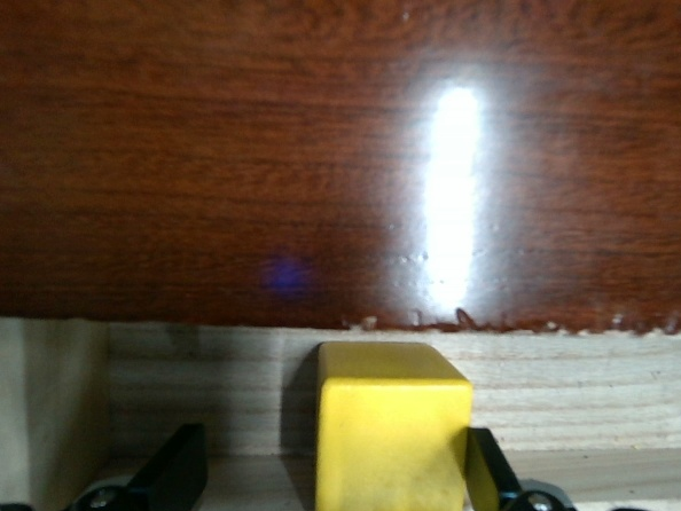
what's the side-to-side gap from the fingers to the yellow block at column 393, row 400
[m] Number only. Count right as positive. 0.018
